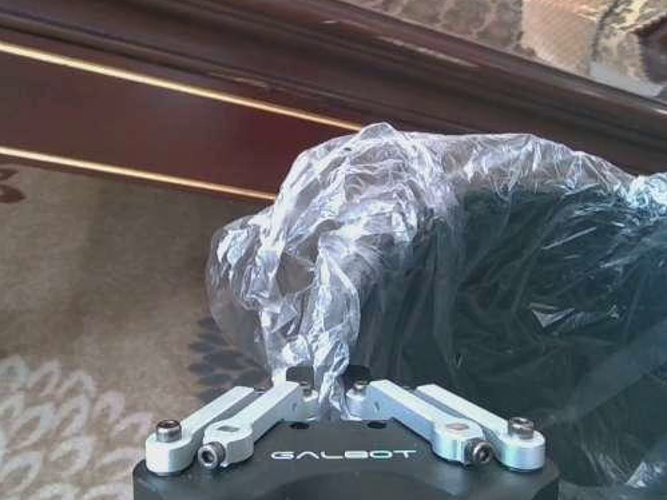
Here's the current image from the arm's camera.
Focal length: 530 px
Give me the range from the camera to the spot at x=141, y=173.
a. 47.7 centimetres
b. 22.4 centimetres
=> a.
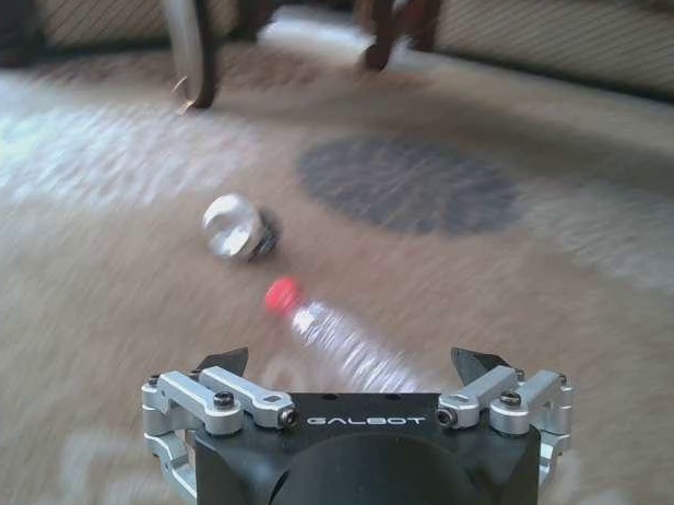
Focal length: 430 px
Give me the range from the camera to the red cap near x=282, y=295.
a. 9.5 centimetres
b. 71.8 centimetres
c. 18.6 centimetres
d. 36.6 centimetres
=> d.
